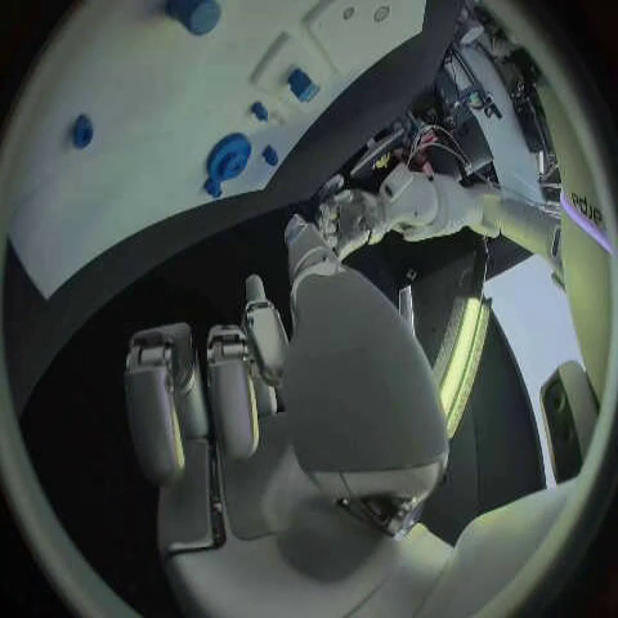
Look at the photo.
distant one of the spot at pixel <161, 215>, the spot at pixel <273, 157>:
the spot at pixel <273, 157>
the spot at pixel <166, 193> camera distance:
14.5 cm
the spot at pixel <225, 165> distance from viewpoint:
16.8 cm
